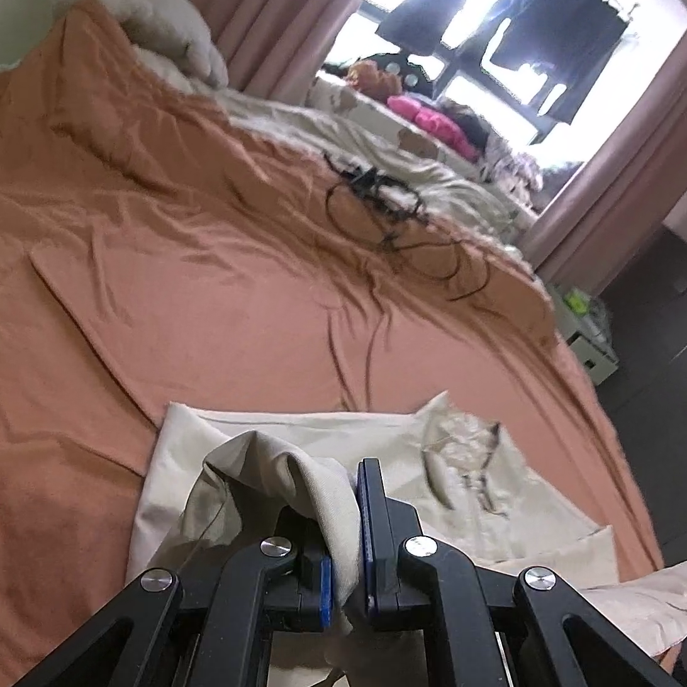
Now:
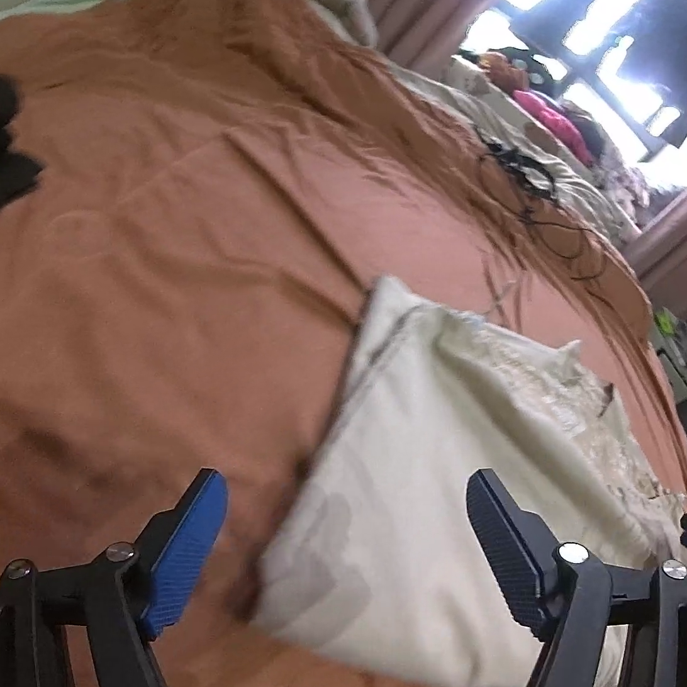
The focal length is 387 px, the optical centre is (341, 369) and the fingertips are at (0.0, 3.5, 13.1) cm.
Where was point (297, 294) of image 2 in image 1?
[81, 460]
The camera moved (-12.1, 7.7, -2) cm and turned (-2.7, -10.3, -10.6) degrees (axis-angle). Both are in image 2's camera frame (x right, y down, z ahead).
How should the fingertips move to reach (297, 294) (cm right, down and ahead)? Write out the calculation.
Same point in image 1: (81, 460)
Lens distortion: too large to triangulate
Depth by eye ≈ 28.7 cm
Right of the camera = (x − centre x) × depth ÷ focal length = (297 − 341) × 28.7 ÷ 387 = -3.3 cm
Down from the camera = (y − centre y) × depth ÷ focal length = (294 − 369) × 28.7 ÷ 387 = -5.6 cm
From the fingertips = (right, down, depth) − fingertips = (-3.3, -5.6, 28.7) − (0.0, 3.5, 13.1) = (-3.3, -9.1, 15.6) cm
Between the fingers? no
